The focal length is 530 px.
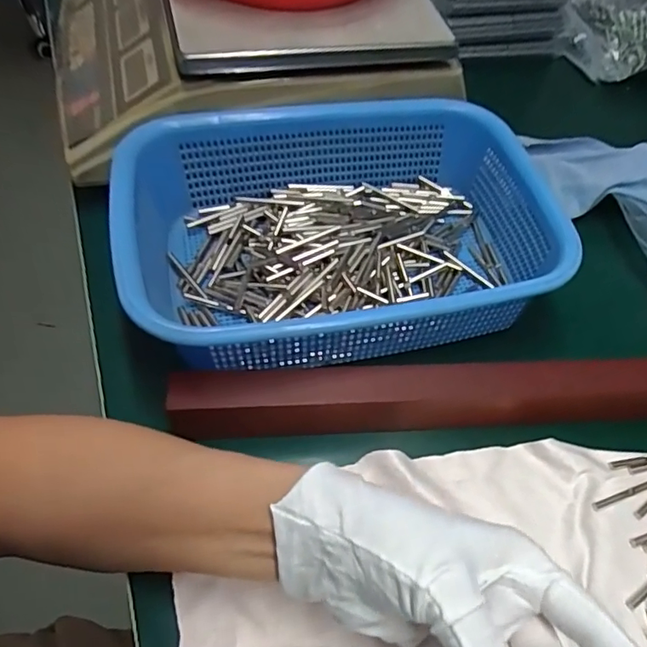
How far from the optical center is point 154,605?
26.9 cm

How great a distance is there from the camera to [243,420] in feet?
1.025

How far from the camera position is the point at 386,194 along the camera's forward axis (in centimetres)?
47.1

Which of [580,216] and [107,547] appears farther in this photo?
[580,216]

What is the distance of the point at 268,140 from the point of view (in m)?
0.427

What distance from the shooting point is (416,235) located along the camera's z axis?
42.5 cm

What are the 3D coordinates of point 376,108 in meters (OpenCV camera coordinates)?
(0.044, -0.159, 0.424)

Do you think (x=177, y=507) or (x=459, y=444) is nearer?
(x=177, y=507)

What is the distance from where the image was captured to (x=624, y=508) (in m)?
0.296

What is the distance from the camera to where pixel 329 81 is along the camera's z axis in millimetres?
421

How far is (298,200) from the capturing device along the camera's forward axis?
446mm

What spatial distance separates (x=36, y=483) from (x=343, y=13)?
0.385m

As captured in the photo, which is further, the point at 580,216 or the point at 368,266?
the point at 580,216

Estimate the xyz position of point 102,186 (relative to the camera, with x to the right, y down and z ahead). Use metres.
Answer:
(-0.159, -0.097, 0.437)

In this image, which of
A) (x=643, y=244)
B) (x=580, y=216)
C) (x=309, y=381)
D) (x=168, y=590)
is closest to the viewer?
(x=168, y=590)

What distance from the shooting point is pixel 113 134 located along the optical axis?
1.389ft

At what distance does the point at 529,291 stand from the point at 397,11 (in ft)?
0.890

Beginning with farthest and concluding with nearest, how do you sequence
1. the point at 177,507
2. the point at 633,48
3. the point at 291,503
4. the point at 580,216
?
1. the point at 633,48
2. the point at 580,216
3. the point at 177,507
4. the point at 291,503

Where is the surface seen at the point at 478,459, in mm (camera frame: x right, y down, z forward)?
(99, 88, 321)

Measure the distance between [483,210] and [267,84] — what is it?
19.1 cm

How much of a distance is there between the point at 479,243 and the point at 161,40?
0.941 feet

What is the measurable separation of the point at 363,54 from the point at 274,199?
12.4 centimetres

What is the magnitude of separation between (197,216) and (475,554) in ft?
1.116
